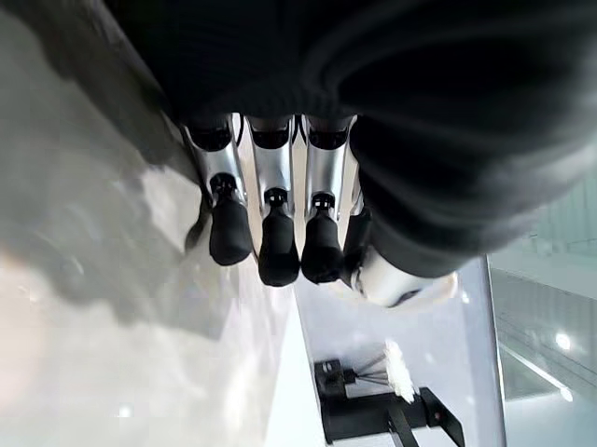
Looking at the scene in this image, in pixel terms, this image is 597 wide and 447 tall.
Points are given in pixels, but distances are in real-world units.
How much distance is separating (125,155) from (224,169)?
0.045 metres

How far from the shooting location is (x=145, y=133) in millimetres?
83

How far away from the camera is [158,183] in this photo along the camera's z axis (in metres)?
0.087

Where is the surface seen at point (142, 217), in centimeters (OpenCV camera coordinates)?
(-4.4, -0.6, 7.9)

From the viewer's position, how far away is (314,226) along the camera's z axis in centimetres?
12.8

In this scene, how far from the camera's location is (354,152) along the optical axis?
0.071 meters

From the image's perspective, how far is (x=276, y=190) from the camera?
0.433 feet

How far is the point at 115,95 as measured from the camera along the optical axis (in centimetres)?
7.1

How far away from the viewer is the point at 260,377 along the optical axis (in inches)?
7.43

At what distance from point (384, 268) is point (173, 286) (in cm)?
6.7

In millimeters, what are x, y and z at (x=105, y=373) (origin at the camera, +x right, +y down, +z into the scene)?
(-43, 29, 63)

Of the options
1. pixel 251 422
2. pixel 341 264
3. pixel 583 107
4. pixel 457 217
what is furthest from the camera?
pixel 251 422

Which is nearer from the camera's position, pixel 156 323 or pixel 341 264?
pixel 156 323

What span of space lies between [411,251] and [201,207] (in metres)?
0.086

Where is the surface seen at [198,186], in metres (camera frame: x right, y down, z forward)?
(-0.044, -0.022, 0.120)

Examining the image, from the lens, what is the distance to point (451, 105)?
4.4 cm

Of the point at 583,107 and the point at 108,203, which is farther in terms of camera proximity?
the point at 108,203

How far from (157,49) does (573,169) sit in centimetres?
8.1

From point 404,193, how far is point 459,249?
19 mm

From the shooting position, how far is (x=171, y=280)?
0.092 m

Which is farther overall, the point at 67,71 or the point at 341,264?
the point at 341,264

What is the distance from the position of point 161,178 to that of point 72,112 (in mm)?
32

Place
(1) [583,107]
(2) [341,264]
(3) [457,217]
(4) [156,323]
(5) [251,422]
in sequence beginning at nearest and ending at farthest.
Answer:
1. (1) [583,107]
2. (3) [457,217]
3. (4) [156,323]
4. (2) [341,264]
5. (5) [251,422]
